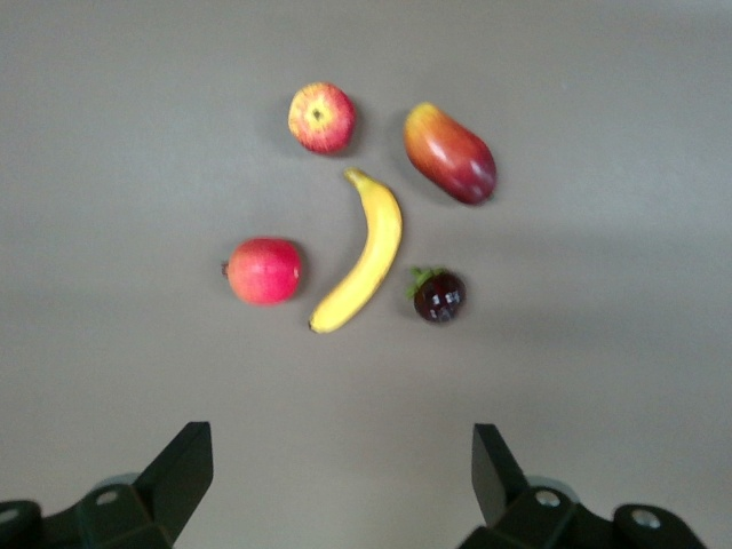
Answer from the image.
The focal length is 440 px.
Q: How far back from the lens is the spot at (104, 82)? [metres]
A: 0.506 metres
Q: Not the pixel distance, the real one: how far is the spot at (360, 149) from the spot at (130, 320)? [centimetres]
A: 35.7 centimetres
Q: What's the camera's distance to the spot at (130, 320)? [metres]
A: 0.555 metres
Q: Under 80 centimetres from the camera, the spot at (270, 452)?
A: Yes
